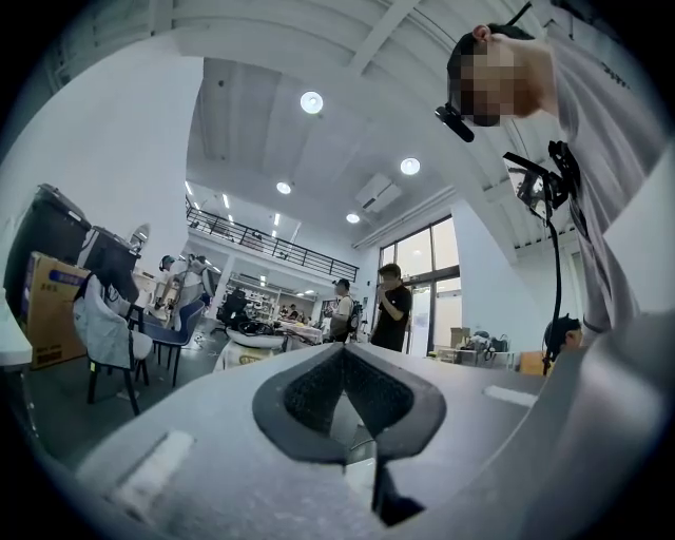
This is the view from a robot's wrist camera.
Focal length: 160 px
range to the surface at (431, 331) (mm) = 3677
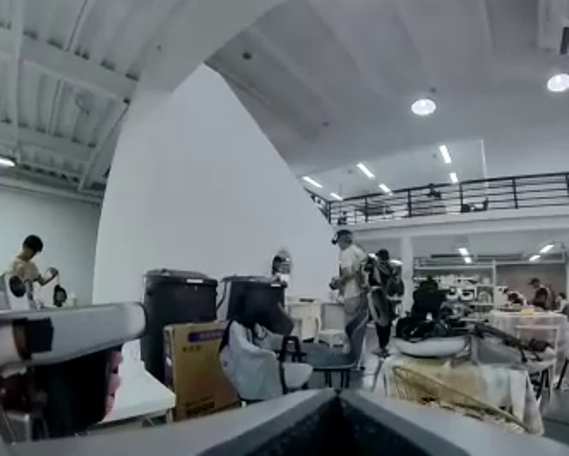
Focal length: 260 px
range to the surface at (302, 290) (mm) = 3978
